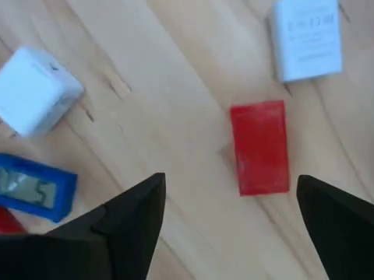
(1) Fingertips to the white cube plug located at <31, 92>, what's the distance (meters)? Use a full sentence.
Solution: The Euclidean distance from the gripper fingertips to the white cube plug located at <31, 92> is 0.137 m.
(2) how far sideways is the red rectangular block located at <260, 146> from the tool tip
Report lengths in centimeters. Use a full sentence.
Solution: The arm's lateral step to align the jaws with the red rectangular block located at <260, 146> is 2.2 cm to the right.
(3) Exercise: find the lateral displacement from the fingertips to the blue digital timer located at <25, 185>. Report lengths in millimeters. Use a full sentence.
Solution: Taken left-right from the claw, the blue digital timer located at <25, 185> is located 142 mm to the left.
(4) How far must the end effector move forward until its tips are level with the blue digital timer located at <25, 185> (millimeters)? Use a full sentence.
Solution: The gripper's remaining advance to be level with the blue digital timer located at <25, 185> is 61 mm.
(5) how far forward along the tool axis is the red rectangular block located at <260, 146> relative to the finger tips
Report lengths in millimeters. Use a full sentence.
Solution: Moving straight along its axis, the tool tip reaches the level of the red rectangular block located at <260, 146> after 54 mm.
